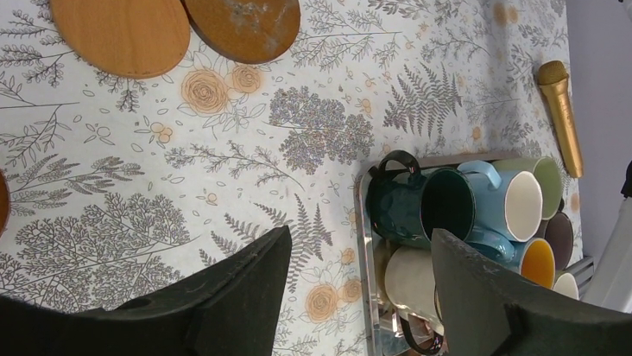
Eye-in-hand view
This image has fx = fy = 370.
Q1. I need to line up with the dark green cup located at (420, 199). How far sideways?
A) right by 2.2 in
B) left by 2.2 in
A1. A

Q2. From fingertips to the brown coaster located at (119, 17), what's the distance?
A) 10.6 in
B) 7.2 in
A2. A

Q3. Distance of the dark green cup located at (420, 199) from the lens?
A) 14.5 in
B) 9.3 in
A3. A

